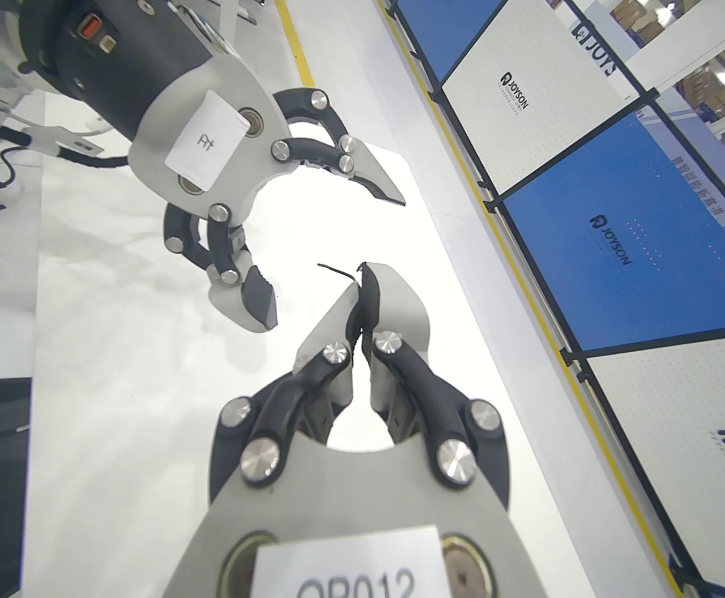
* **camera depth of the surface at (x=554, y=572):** 37.7 centimeters
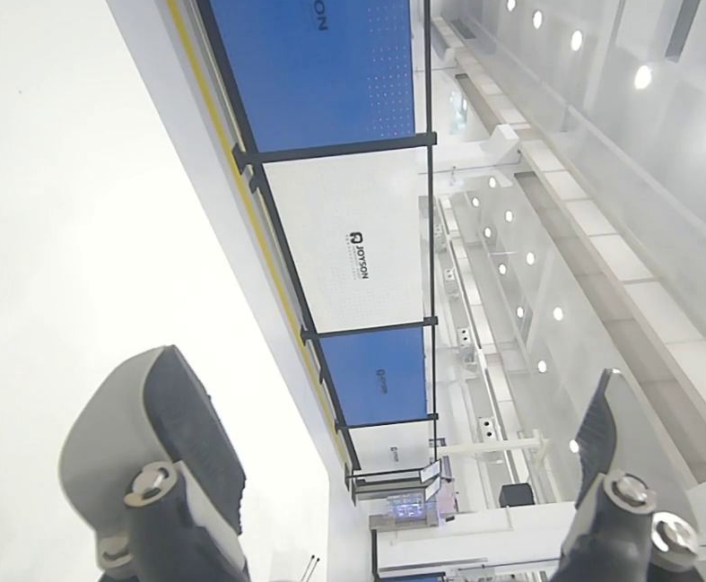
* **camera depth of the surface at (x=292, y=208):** 254.7 centimeters
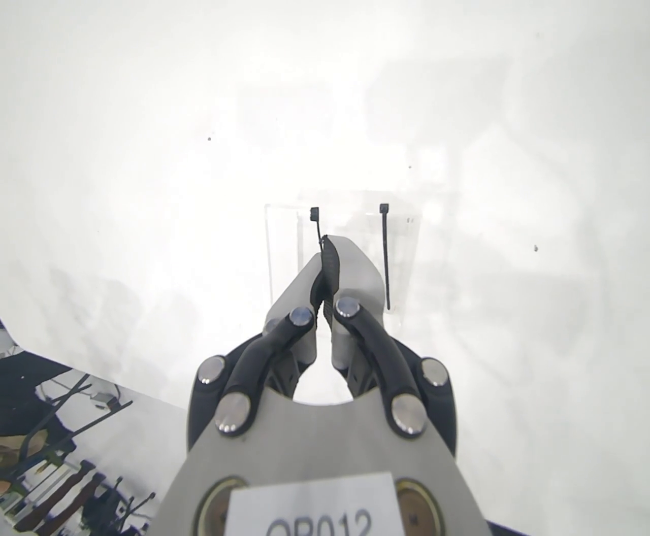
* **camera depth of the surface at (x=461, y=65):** 12.2 centimeters
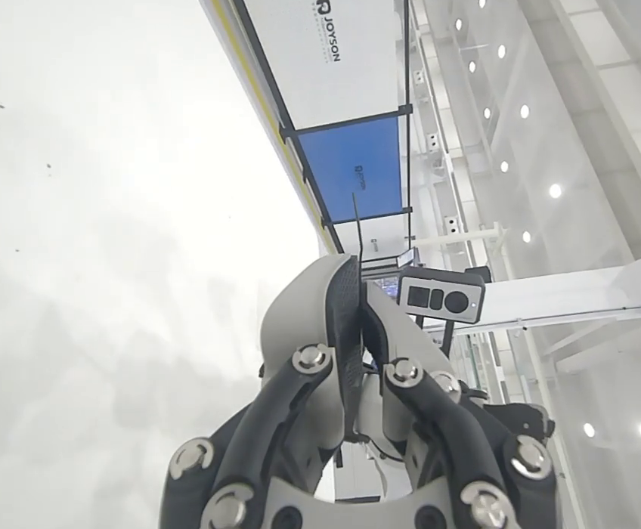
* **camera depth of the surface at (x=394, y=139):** 262.8 centimeters
